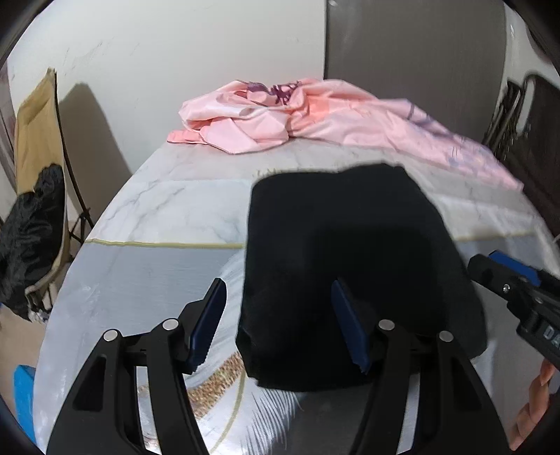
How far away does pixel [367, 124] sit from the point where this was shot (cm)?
about 37.6 cm
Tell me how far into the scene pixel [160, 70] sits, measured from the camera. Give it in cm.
about 46.2 cm
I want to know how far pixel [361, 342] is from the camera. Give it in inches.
about 2.7 in
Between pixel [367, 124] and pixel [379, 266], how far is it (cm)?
about 35.5 cm
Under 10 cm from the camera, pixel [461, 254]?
no
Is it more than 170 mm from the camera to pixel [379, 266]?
no
